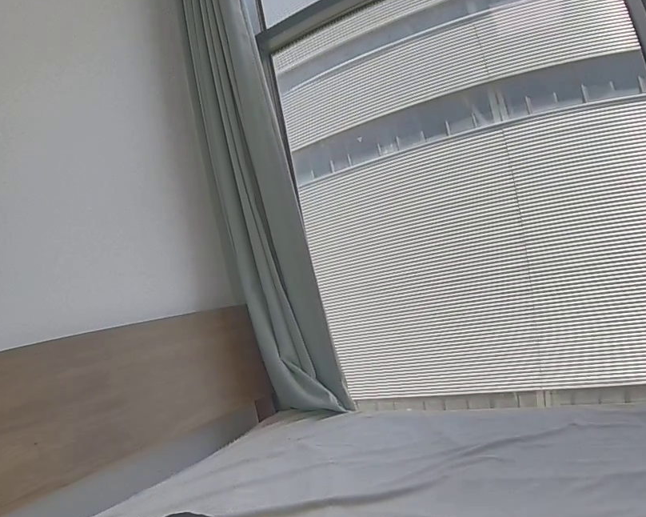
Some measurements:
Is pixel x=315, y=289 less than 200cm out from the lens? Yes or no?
Yes.

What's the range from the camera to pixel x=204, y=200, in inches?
I'd say 69.7in.

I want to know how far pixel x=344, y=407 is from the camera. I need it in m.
Its depth is about 1.523m.

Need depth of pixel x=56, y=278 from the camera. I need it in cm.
That's 111.7cm.

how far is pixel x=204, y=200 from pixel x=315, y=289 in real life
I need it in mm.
Approximately 630mm.

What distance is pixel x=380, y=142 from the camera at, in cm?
The depth is 158.5cm.

